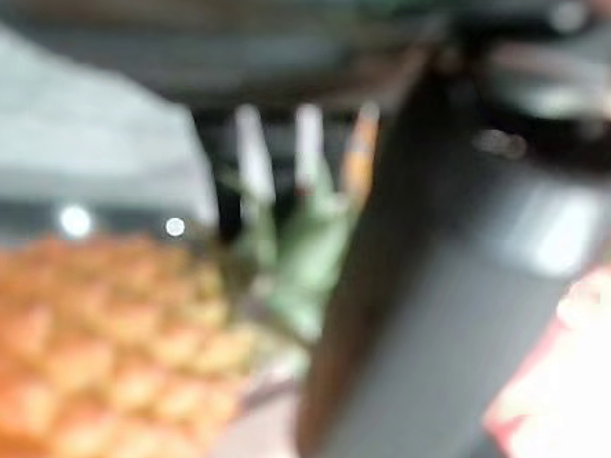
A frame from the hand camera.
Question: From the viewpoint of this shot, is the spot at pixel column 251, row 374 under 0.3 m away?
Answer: yes

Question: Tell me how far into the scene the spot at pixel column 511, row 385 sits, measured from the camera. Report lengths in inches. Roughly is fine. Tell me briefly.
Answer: The spot at pixel column 511, row 385 has a depth from the camera of 3 in.

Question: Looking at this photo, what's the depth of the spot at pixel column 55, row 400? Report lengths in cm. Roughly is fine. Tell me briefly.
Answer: From the lens, the spot at pixel column 55, row 400 is about 11 cm away.

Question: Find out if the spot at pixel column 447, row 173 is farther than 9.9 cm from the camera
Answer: no

